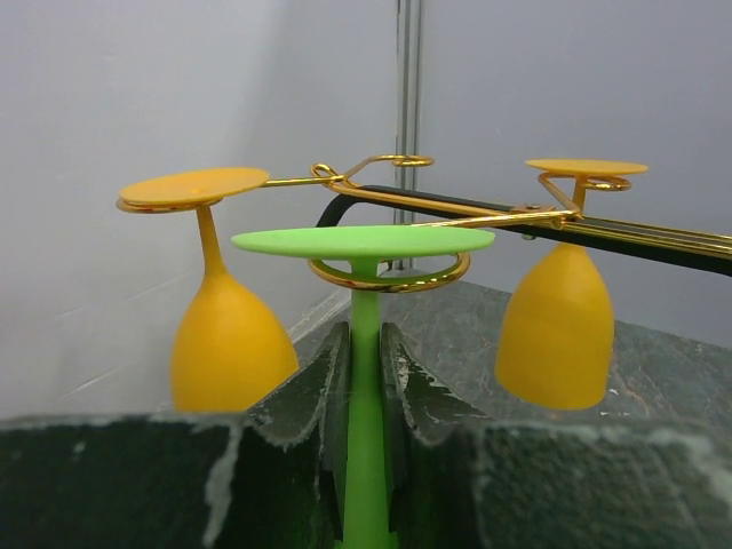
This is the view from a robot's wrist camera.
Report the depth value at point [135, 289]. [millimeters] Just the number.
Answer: 407
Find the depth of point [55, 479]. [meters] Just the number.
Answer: 0.031
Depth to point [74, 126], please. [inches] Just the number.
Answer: 13.3
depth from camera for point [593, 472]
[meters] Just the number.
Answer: 0.031
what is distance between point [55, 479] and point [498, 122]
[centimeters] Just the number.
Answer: 76.0
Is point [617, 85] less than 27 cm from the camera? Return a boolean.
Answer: False
